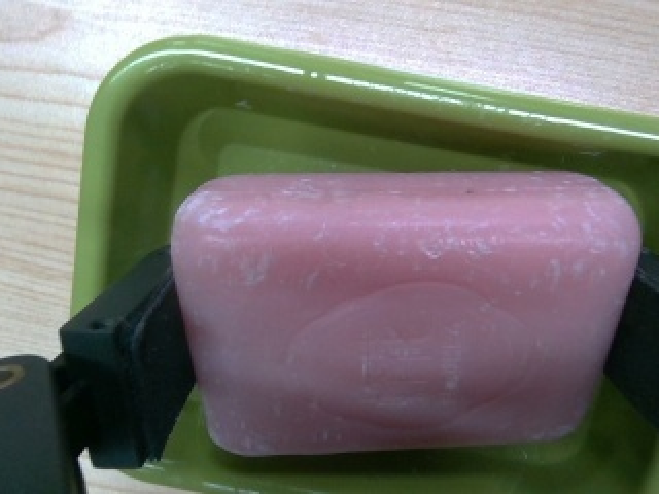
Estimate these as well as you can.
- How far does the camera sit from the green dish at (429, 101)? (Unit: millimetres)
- Approx. 75 mm.
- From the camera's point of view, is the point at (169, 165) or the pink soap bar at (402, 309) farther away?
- The point at (169, 165).
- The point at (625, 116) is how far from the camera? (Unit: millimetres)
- Approx. 76 mm.
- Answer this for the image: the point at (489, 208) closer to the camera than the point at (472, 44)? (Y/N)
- Y.
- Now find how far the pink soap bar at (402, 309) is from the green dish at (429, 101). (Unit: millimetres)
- Approx. 35 mm.
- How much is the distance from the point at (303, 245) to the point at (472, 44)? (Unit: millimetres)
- Approx. 78 mm.
